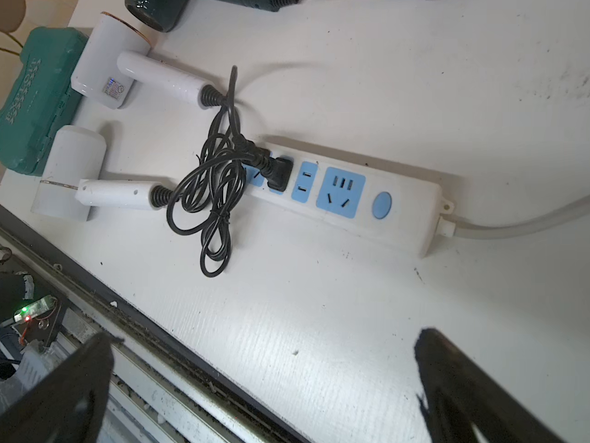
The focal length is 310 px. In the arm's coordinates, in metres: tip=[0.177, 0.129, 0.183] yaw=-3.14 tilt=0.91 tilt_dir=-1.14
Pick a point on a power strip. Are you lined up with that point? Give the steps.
Power strip: at (350, 193)
Going straight down, the gripper lands at: (364, 317)
Offset right in the picture ≈ 0.003 m
Offset up in the picture ≈ 0.086 m
Picture right, in the arm's axes = (cos(yaw), sin(yaw)) = (cos(-3.14), sin(-3.14)) = (-1.000, -0.002)
Picture up, in the arm's axes = (-sin(yaw), cos(yaw)) = (0.002, -1.000)
Move = offset right * picture right + offset up * picture up = 0.003 * (-1.000, -0.002) + 0.086 * (0.002, -1.000) = (-0.003, -0.086) m
Target = tip + move = (0.177, 0.129) + (-0.003, -0.086) = (0.174, 0.043) m
Distance to move = sqrt((-0.003)^2 + (-0.086)^2) = 0.086 m
Lined up (within 0.02 m)? 0.086 >= 0.02, so no
